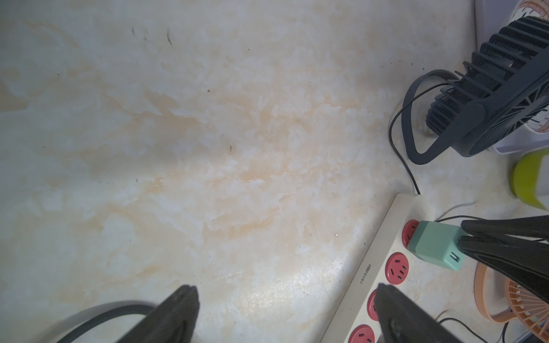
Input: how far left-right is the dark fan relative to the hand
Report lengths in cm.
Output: Just about 20.0 centimeters right.
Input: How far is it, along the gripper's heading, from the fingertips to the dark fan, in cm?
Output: 13.4 centimeters forward.
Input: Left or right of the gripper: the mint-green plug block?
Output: Easy: right.
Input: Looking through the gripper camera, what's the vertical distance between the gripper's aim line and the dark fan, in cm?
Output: Roughly 6.7 centimeters up.
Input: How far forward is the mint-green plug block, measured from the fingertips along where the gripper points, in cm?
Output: About 10.0 centimeters, forward only.
